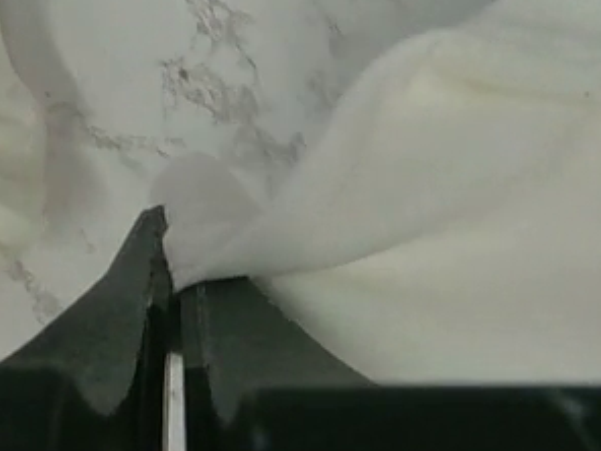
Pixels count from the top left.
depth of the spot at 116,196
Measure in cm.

It's about 46.3 cm away.

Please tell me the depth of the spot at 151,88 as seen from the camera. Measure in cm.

I'd say 46.6 cm.

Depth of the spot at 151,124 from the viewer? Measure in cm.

Roughly 46.4 cm.

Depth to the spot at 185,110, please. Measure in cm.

Around 46.1 cm.

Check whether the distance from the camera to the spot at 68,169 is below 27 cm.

no

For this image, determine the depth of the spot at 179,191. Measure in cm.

45.4 cm, roughly.

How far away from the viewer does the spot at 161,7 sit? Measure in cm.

About 47.0 cm.

